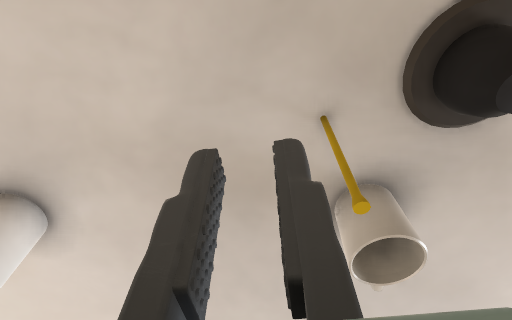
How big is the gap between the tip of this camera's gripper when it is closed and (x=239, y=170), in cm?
17.3

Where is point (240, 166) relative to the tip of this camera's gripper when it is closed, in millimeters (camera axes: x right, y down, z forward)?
(-13, 16, 169)

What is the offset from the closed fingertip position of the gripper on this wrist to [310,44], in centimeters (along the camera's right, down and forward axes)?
(4.6, -8.2, 10.5)

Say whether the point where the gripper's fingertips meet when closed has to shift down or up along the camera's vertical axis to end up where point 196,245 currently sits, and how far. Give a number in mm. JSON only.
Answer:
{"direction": "down", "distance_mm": 31}

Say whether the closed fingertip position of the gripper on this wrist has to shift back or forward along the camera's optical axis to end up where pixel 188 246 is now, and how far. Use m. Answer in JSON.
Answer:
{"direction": "back", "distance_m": 0.060}

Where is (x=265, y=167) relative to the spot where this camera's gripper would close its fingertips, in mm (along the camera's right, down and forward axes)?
(12, 17, 169)

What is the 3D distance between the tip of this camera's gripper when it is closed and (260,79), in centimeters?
13.4

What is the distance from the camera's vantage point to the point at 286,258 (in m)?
0.068

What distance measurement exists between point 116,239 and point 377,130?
314mm

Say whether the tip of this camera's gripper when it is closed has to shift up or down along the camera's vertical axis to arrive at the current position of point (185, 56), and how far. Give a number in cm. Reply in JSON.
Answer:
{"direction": "up", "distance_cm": 7.4}

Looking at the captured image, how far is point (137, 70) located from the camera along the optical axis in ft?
0.825

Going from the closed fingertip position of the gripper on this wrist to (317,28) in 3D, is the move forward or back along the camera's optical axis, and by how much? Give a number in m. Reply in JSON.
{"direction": "forward", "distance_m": 0.099}

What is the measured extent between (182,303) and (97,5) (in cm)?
23.8

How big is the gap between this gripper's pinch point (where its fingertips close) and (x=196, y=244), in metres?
0.067

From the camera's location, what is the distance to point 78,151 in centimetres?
29.5

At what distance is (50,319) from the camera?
455 mm

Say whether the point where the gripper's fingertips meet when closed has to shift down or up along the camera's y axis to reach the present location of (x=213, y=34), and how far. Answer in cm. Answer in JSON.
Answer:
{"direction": "up", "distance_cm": 8.8}

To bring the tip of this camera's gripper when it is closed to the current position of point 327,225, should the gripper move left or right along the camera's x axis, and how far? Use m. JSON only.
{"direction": "right", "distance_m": 0.020}

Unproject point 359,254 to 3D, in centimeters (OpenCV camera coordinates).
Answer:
(10.5, 9.6, 30.9)

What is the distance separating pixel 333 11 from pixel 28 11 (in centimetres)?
22.9
